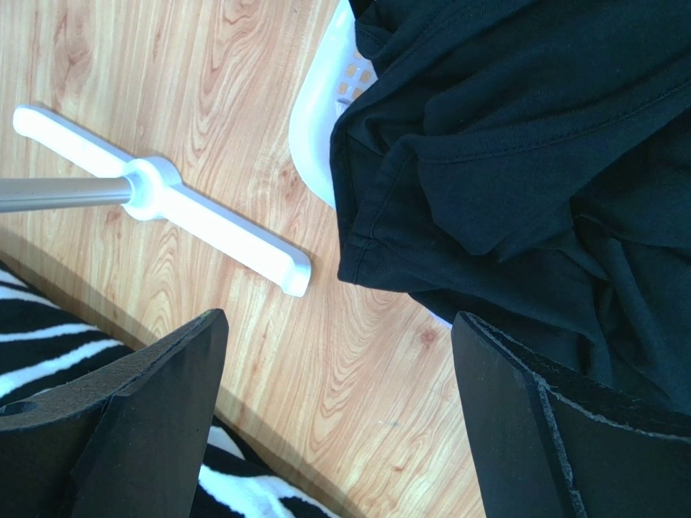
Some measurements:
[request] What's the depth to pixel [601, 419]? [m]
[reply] 0.067m
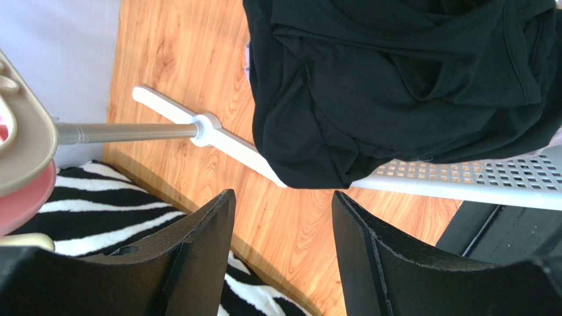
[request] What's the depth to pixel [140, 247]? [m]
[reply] 0.075m
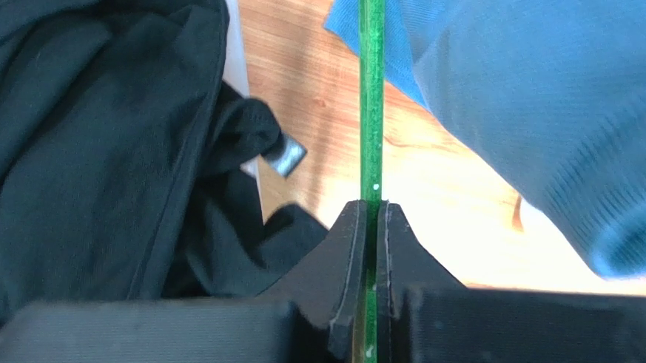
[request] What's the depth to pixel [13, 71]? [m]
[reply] 0.176m
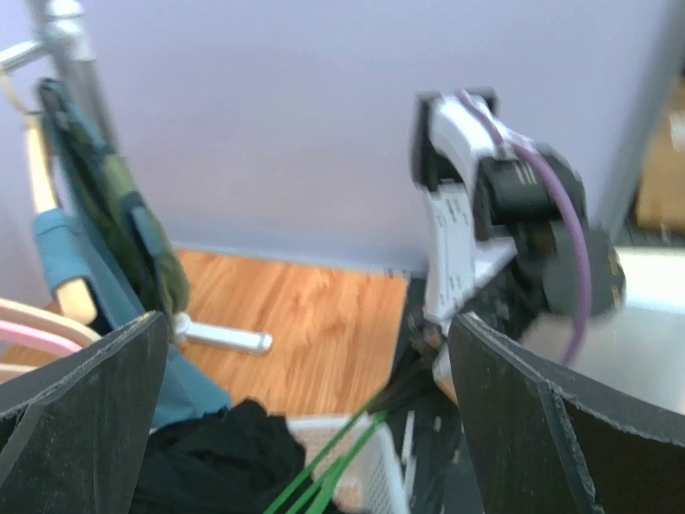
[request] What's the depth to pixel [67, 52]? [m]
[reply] 0.559m
